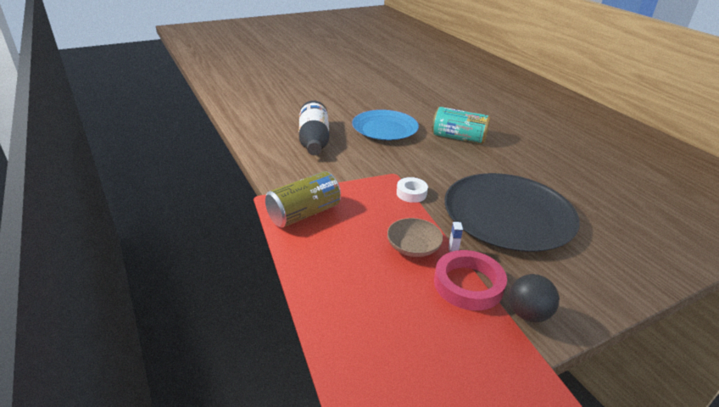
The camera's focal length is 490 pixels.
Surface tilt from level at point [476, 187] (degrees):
15°
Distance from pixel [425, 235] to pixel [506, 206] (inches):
7.6 inches
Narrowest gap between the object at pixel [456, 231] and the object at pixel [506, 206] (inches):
1.2 inches
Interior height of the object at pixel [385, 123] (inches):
0.6 inches
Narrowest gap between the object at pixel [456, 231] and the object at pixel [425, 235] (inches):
0.5 inches
